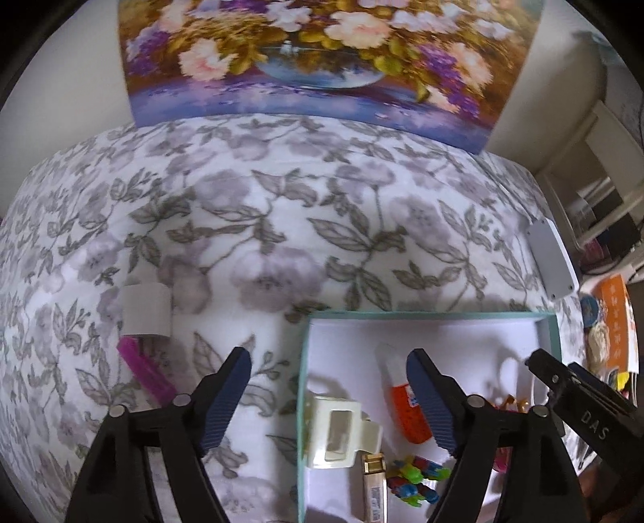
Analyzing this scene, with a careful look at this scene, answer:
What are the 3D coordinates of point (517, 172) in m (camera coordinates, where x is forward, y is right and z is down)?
(0.333, 0.365, -0.212)

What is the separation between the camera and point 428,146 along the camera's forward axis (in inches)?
11.77

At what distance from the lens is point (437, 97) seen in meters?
0.25

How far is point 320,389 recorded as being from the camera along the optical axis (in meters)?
0.17

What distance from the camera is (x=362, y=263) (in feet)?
0.70

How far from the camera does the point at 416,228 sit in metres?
0.24

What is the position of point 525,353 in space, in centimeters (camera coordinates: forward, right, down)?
(20.4, 22.6, 8.0)

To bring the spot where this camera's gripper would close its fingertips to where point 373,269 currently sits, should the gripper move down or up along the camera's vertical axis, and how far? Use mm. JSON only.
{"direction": "up", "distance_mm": 46}

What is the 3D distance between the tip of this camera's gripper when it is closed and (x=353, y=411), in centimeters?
5.6

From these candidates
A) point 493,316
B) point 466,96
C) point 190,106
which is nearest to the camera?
point 493,316

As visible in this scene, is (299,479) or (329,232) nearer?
(299,479)

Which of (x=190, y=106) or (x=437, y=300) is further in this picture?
(x=190, y=106)

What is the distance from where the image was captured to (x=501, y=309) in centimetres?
22.1

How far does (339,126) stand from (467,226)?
210mm

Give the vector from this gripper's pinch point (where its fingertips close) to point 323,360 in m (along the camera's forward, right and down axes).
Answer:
(0.051, -0.002, 0.024)

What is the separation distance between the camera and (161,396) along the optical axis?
5.71 inches

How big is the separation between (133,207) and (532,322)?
19.10 inches

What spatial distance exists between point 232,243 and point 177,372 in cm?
12.1

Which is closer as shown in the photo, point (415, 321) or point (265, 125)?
point (415, 321)

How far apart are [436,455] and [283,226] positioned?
9.77 inches

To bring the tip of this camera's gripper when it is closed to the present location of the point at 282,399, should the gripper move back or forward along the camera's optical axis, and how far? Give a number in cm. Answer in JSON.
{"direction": "forward", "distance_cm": 3.9}

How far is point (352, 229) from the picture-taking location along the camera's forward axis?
0.23 meters

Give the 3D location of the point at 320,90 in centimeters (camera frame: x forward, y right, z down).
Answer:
(25.6, -0.7, -25.7)

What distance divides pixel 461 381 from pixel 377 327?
0.10 meters

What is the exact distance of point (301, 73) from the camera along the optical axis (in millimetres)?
234

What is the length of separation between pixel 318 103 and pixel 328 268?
0.796 feet

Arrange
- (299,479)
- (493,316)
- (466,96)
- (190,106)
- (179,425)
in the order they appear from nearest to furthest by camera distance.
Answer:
(179,425)
(299,479)
(493,316)
(466,96)
(190,106)
